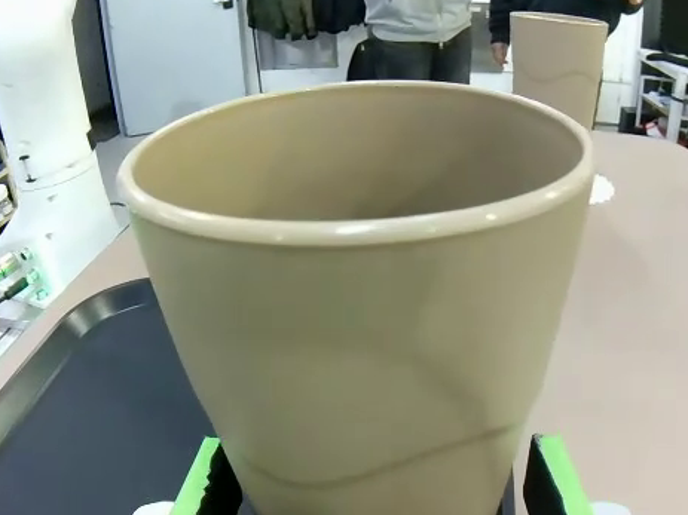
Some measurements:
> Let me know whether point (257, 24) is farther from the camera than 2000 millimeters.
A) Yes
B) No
A) Yes
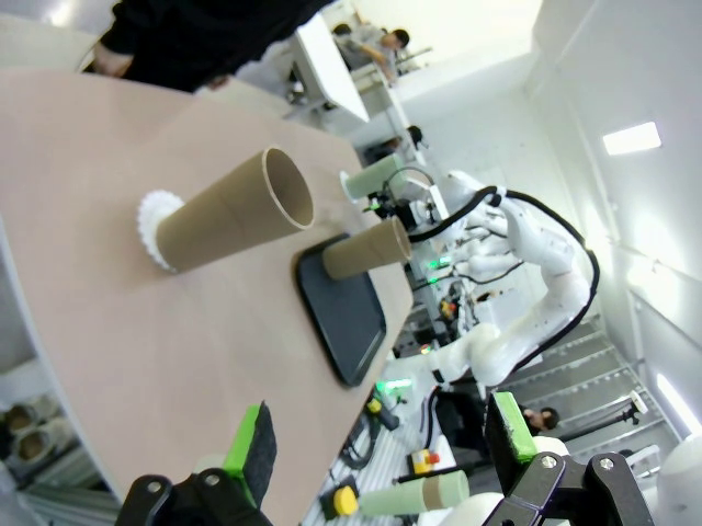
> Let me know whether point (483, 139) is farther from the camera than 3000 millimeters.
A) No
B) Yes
B) Yes
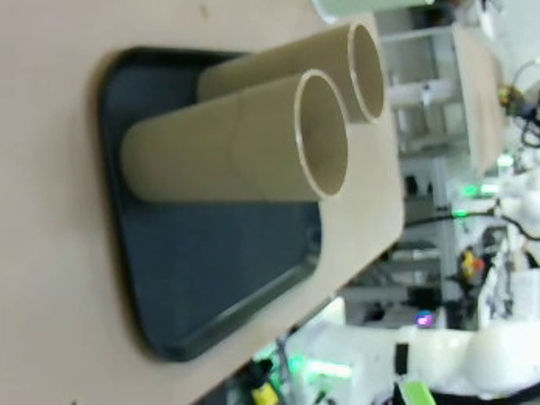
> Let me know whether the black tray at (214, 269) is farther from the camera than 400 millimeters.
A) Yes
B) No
A) Yes
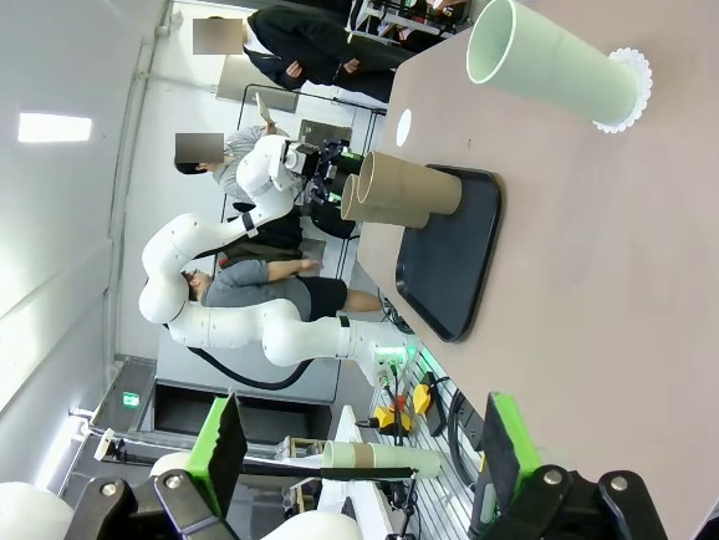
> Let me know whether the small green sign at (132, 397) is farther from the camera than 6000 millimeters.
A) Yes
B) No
B) No
